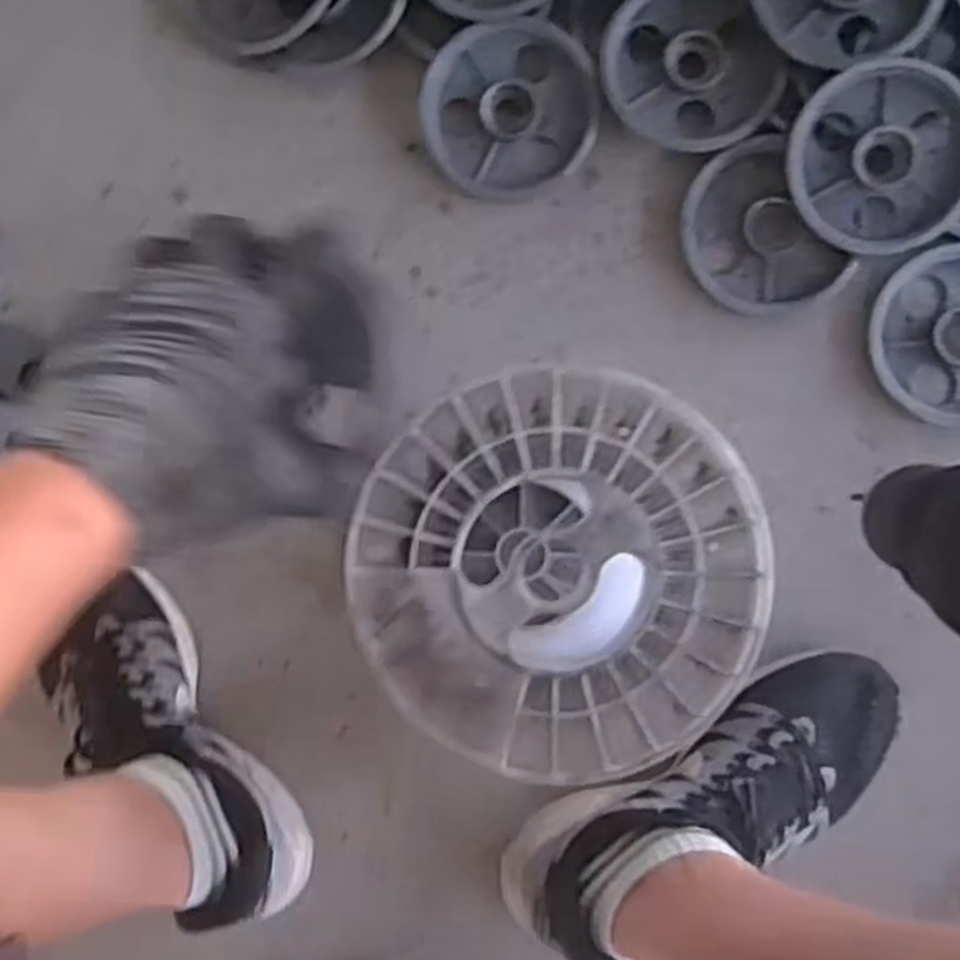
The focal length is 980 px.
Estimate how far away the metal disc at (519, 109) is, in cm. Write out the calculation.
Opposite edges: (505, 19), (505, 202)
True span: about 13.1 cm
Span in the image = 202 - 19 = 183 px
Distance = focal length * true span / span in the image = 980 * 13.1 / 183 = 70.2 cm
